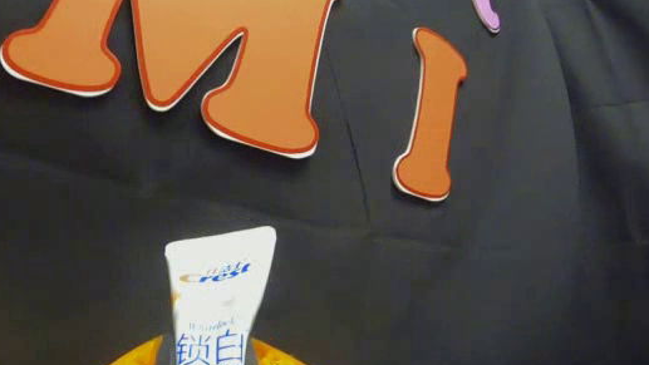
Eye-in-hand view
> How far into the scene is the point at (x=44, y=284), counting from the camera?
32.8 cm
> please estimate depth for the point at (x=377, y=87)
61.1 cm
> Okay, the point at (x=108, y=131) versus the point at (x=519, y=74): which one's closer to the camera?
the point at (x=108, y=131)
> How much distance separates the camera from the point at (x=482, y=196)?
81.2 cm
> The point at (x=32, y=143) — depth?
31.3 cm
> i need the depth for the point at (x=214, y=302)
12.9 cm
